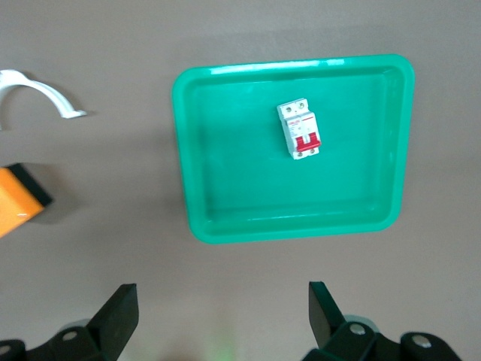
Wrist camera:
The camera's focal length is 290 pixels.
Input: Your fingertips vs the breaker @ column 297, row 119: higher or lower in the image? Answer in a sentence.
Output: In the image, the fingertips appear lower than the breaker @ column 297, row 119.
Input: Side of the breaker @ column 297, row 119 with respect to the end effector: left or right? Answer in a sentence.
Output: Relative to the gripper, the breaker @ column 297, row 119 is on the right.
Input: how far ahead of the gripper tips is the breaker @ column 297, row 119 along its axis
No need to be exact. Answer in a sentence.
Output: The forward offset of the breaker @ column 297, row 119 from the gripper's fingertips along the tool axis is 0.22 meters.
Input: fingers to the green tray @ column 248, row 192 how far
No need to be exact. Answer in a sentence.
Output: From the fingertips, the distance to the green tray comes to 0.31 meters.
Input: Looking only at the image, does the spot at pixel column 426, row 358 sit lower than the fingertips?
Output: Yes.
